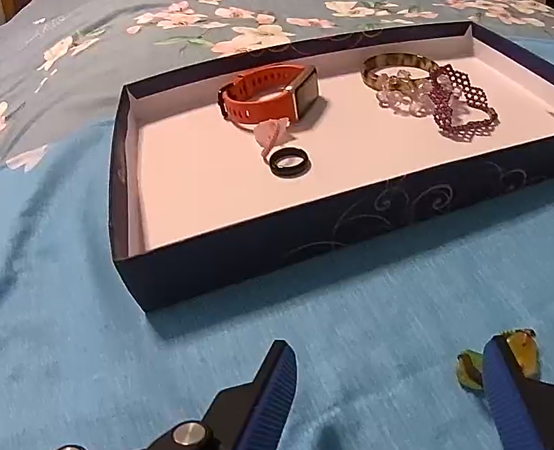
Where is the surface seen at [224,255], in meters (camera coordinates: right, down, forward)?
(-0.021, 0.012, 0.176)

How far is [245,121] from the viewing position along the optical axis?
10.88 inches

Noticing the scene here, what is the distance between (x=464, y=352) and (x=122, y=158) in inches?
7.94

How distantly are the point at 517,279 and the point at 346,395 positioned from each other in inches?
3.57

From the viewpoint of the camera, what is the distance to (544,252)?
0.174 metres

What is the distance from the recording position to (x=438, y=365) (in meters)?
0.145

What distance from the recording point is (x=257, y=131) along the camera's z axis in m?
0.266

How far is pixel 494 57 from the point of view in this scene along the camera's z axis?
31.9 centimetres

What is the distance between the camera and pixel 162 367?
0.162m

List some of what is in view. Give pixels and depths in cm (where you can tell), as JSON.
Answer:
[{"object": "dark blue tray", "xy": [313, 234], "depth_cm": 18.3}, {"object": "yellow-green hair tie", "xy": [515, 351]}, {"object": "gold bangle", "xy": [394, 68]}, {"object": "black ring", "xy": [288, 163]}, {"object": "orange watch", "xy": [270, 100]}]

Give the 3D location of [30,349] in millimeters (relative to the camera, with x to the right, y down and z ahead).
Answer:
(-120, 55, 175)

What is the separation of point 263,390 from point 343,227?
0.334 ft

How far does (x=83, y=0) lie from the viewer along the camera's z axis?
1.243 m

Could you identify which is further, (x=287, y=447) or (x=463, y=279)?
(x=463, y=279)

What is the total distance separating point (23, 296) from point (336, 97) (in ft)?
0.787

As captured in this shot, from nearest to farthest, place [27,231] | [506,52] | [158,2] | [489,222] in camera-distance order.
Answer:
[489,222] → [27,231] → [506,52] → [158,2]

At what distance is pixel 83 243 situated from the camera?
223mm
